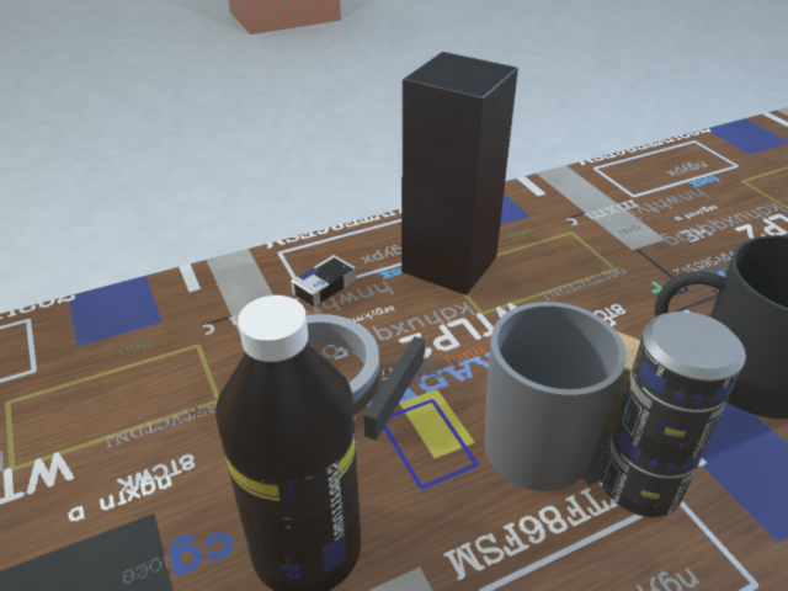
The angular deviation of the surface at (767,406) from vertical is 1°.
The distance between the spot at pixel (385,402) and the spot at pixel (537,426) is 4.6 inches.
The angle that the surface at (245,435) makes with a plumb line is 29°.
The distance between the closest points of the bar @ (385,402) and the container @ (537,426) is 2.6 inches.
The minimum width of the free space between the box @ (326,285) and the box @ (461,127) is 1.7 inches.
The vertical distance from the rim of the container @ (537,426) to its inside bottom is 3.6 inches.
